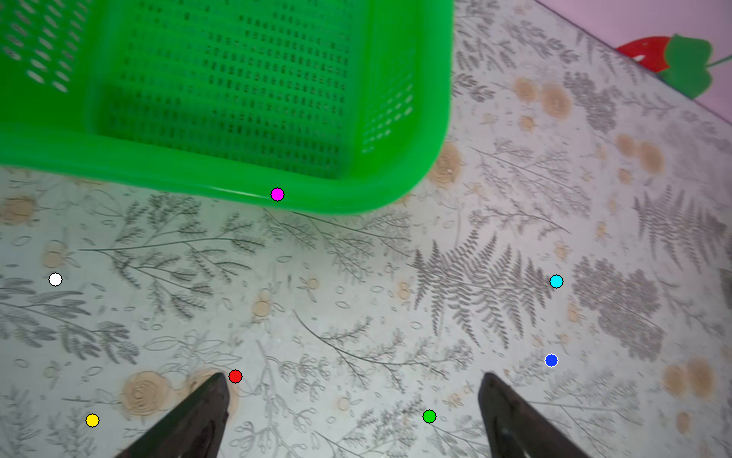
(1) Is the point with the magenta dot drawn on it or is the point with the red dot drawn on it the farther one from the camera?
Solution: the point with the red dot drawn on it
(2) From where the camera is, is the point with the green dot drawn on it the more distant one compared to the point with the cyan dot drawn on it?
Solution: no
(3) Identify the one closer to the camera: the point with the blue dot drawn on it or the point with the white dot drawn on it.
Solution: the point with the white dot drawn on it
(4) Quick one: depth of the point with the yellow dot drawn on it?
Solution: 0.163 metres
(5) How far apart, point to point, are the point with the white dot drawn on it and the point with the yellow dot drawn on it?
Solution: 0.089 metres
